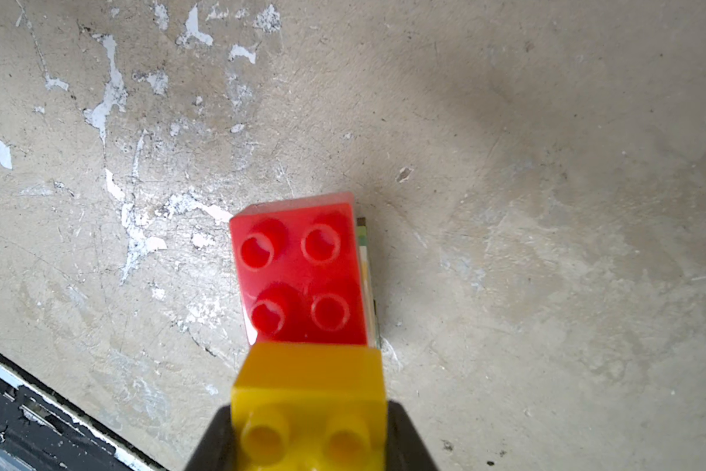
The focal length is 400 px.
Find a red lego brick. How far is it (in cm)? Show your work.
Pixel: (293, 239)
Edge pixels: (239, 280), (359, 268)
Size in pixels = √((359 - 239)² + (280 - 268)²) = 121 px
Actual size ≈ 3.2 cm
Depth = focal length × actual size / size in pixels = 400 × 3.2 / 121 = 10.6 cm
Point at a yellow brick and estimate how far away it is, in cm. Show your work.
Pixel: (309, 392)
Edge pixels: (237, 442), (383, 446)
Size in pixels = √((383 - 237)² + (446 - 442)²) = 146 px
Actual size ≈ 2.9 cm
Depth = focal length × actual size / size in pixels = 400 × 2.9 / 146 = 7.9 cm
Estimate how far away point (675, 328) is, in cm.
21.8
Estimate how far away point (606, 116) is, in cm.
20.6
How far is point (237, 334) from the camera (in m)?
0.256
